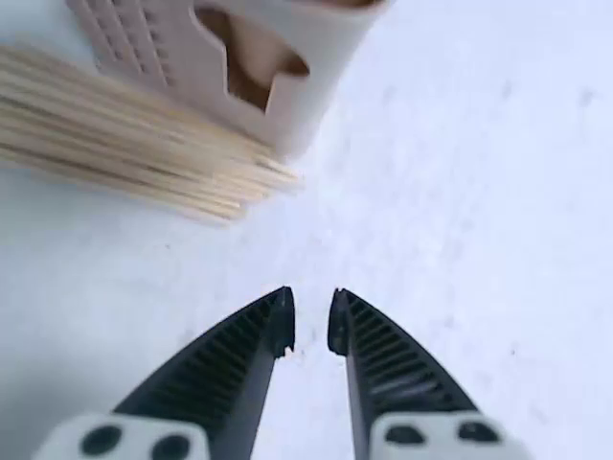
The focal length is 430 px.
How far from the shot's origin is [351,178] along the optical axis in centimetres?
28.3

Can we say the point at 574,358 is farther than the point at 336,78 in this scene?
Yes

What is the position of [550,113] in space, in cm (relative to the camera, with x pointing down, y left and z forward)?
(-8.6, -17.3, 32.0)

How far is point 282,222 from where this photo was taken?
0.270 meters

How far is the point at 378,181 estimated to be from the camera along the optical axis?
11.26 inches

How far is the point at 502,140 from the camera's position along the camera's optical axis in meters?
0.309

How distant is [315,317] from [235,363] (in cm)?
16.8

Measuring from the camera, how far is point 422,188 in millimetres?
291

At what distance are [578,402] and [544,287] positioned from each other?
7.9 cm

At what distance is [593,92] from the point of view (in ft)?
1.086

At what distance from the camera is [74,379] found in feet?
0.767

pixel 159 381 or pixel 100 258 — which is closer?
pixel 159 381

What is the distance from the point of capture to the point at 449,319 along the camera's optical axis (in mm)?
281

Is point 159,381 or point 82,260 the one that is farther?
point 82,260

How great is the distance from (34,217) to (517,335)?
1.003ft

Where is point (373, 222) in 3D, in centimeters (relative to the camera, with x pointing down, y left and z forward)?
(-0.5, -3.7, 28.1)

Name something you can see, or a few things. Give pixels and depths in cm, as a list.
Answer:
- basket [326,57]: 15.3 cm
